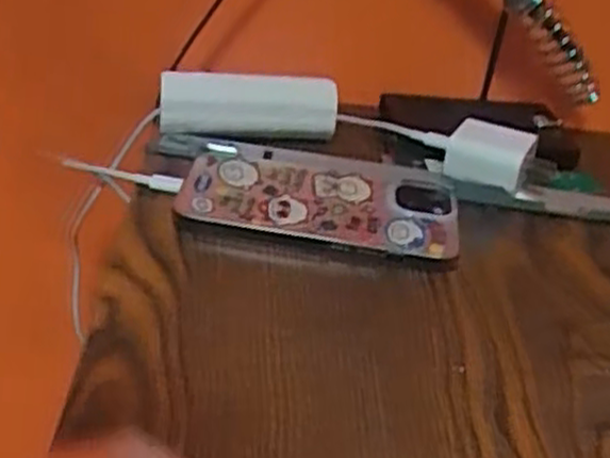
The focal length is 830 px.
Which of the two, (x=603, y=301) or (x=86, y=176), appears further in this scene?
(x=86, y=176)

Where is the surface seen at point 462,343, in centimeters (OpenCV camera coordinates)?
(6.7, 4.8, 35.6)

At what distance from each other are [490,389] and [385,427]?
50 millimetres

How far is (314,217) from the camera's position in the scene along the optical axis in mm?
401

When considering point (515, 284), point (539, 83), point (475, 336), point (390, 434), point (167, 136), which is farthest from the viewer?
point (539, 83)

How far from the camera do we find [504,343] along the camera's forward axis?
36.1 centimetres

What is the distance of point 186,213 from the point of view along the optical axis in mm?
402

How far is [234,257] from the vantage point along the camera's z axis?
1.297 feet

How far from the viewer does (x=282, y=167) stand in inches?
17.26

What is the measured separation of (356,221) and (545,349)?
0.105 m

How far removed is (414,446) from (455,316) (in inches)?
3.15

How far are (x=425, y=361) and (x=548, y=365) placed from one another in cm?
5.5

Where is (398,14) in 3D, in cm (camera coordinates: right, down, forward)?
(5.8, -13.4, 52.2)

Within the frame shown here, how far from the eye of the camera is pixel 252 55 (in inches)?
19.90

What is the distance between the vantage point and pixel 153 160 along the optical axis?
456 millimetres

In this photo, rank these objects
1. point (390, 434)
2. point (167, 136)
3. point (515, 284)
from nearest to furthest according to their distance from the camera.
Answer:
point (390, 434), point (515, 284), point (167, 136)

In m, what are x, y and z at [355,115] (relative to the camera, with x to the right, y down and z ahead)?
(0.029, -0.066, 0.485)

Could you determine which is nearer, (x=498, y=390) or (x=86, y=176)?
(x=498, y=390)

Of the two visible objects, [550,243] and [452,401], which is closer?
[452,401]

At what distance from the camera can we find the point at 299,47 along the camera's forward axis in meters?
0.517

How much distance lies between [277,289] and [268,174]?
0.069m

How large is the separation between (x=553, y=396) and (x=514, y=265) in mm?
87

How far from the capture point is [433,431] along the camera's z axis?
0.313 m
